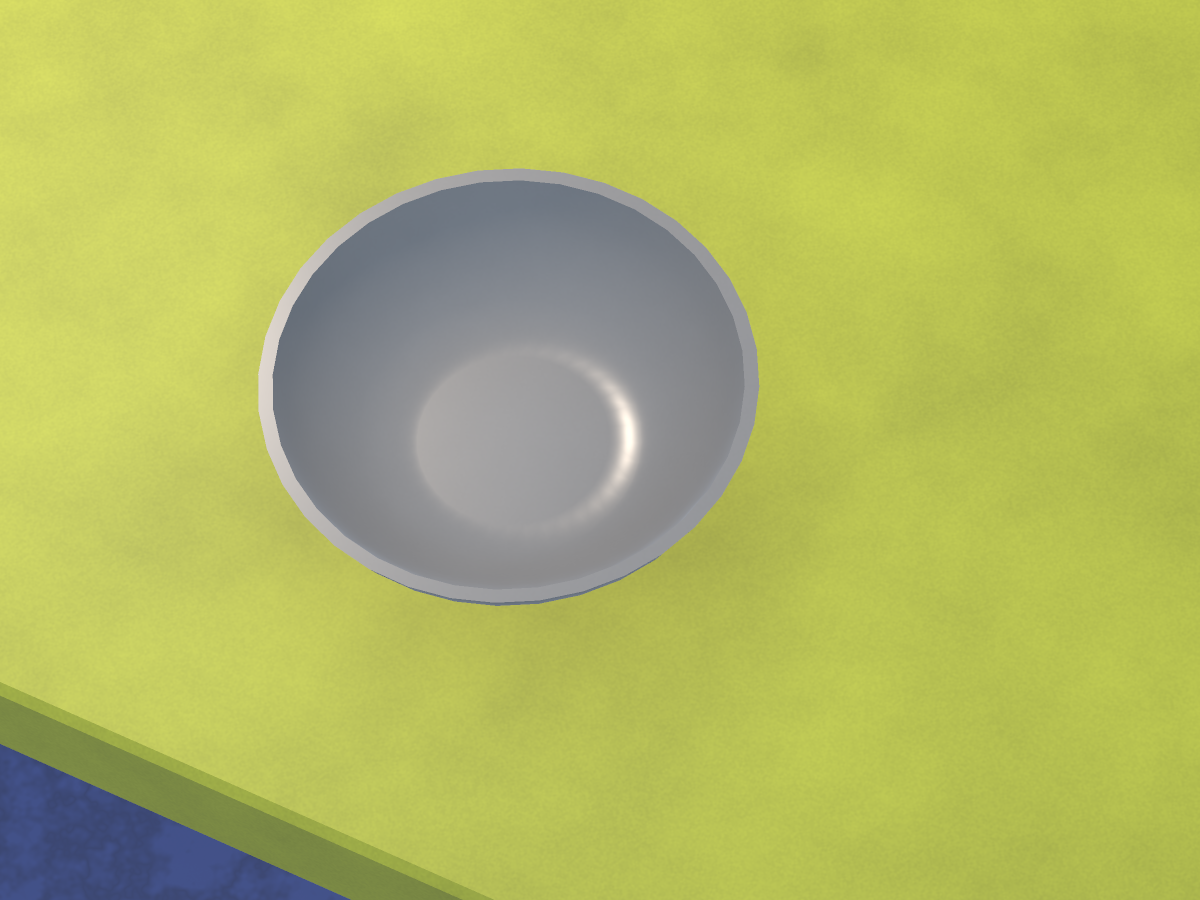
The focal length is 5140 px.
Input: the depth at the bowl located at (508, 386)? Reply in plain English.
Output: The bowl located at (508, 386) sits about 42.9 in away.
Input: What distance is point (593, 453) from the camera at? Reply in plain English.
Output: 42.6 in from the camera.
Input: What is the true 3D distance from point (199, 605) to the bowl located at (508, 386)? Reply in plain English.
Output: Roughly 3.2 in.
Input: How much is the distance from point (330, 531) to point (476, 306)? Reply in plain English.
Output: About 3.0 in, straight-line.
